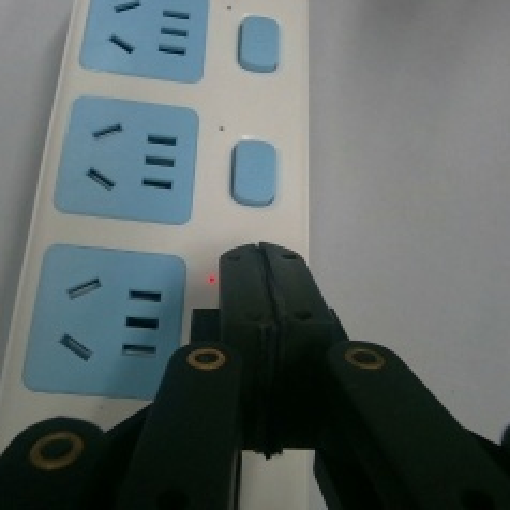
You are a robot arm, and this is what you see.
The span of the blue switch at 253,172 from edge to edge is 12 mm.
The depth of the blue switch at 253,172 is 123 mm.
